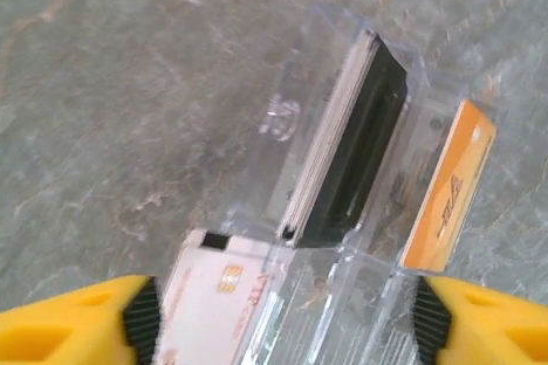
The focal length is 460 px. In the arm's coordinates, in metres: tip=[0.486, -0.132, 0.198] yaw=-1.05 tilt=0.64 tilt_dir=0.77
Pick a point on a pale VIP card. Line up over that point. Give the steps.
Pale VIP card: at (217, 287)
Where the gripper would land: (337, 246)
Gap right in the image ≈ -0.046 m
Gap up in the image ≈ -0.014 m
Image right, in the arm's axes = (cos(yaw), sin(yaw)) = (cos(-1.05), sin(-1.05)) = (0.498, -0.867)
Image up, in the arm's axes = (-sin(yaw), cos(yaw)) = (0.867, 0.498)
Move = gap right × image right + gap up × image up = -0.046 × (0.498, -0.867) + (-0.014) × (0.867, 0.498) = (-0.035, 0.033) m
Goal = tip + move = (0.486, -0.132) + (-0.035, 0.033) = (0.451, -0.099) m
Distance to move = √((-0.035)² + 0.033²) = 0.048 m
Already lined up (within 0.02 m)? 0.048 ≥ 0.02, so no
